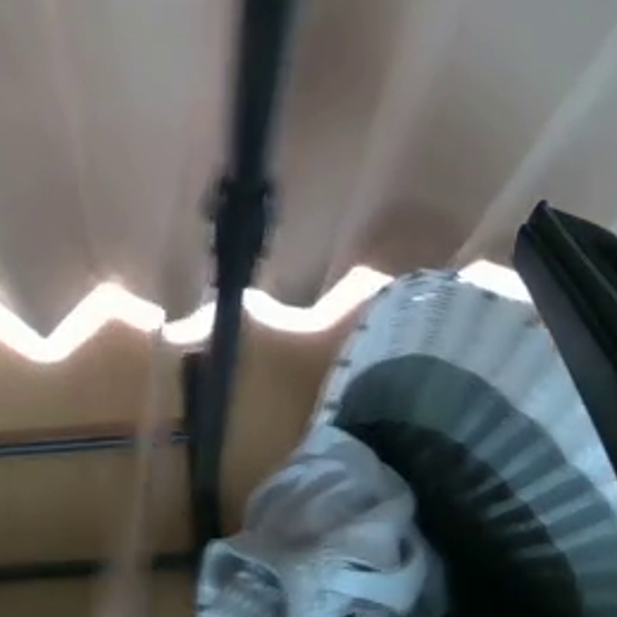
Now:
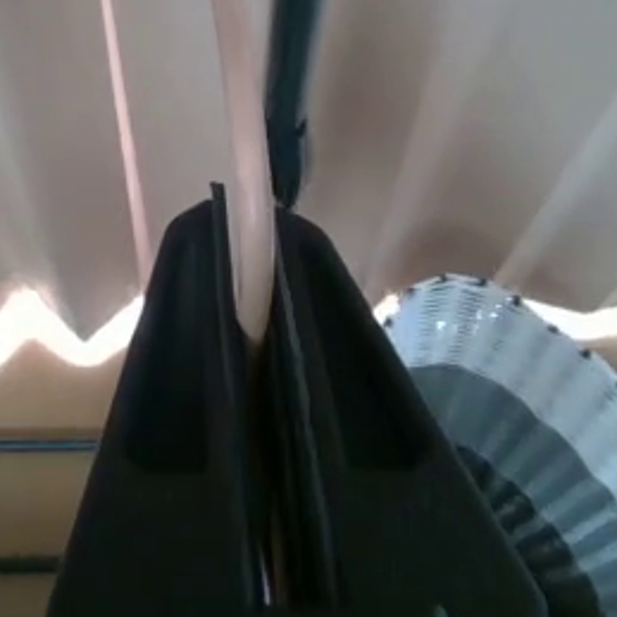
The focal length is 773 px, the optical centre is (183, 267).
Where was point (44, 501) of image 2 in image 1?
[13, 507]
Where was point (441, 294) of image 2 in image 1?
[416, 289]
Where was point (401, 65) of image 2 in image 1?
[362, 45]
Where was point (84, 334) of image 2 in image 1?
[44, 330]
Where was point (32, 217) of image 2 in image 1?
out of view
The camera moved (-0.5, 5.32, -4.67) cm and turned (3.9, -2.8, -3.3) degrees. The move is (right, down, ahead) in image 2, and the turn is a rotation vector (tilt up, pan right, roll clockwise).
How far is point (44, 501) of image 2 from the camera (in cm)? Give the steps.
Same point in image 1: (13, 507)
Lens distortion: small
Without the rotation = (13, 507) rotated by (-3.9, 2.8, 3.3) degrees = (34, 554)
Shift in y = 554 - 501 = 53 px
Pixels from centre = 554 - 267 = 287 px
Depth = (focal length * move down - pixels from centre * move ahead) / shift = (773 * 5.32 - 287 * (-4.67)) / 53 = (4112.36 - (-1340.29)) / 53 = 5452.65 / 53 = 102.9 cm
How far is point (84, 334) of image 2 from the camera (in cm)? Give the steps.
Same point in image 1: (44, 330)
Lens distortion: small
Without the rotation = (44, 330) rotated by (-3.9, 2.8, 3.3) degrees = (77, 376)
Shift in y = 376 - 334 = 42 px
Pixels from centre = 376 - 267 = 109 px
Depth = (focal length * move down - pixels from centre * move ahead) / shift = (773 * 5.32 - 109 * (-4.67)) / 42 = (4112.36 - (-509.03)) / 42 = 4621.39 / 42 = 110.0 cm
